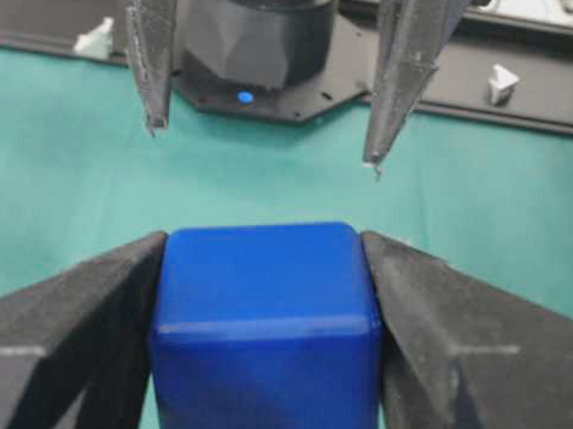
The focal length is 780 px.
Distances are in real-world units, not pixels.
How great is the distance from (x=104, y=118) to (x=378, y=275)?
49.3 centimetres

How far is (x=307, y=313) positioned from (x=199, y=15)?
0.522 m

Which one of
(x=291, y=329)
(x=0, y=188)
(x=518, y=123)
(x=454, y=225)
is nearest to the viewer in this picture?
(x=291, y=329)

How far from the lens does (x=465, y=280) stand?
121 millimetres

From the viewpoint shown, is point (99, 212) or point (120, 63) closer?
point (99, 212)

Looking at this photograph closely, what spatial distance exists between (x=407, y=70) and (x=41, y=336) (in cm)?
19.3

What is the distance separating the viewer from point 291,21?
0.597 metres

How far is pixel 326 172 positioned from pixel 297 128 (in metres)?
0.051

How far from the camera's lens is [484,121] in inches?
26.43

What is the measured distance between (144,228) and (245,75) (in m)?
0.161

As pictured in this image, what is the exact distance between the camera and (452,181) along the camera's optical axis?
2.057 feet

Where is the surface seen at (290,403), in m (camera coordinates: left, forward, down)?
(-0.001, 0.130, 0.031)

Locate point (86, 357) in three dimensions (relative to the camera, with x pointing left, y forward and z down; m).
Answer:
(0.026, 0.101, 0.018)

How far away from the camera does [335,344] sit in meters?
0.126

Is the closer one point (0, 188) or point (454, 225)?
point (0, 188)

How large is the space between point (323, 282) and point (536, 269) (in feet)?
1.590

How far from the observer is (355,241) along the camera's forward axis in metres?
0.146

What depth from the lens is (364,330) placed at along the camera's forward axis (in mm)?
127

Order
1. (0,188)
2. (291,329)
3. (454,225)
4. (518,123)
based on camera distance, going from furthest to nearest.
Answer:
(518,123)
(454,225)
(0,188)
(291,329)

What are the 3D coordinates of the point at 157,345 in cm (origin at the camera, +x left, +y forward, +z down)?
(2.1, 12.7, 2.1)

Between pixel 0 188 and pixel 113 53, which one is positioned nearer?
pixel 0 188

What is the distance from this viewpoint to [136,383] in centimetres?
12.9

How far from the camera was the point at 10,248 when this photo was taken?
50.6 centimetres
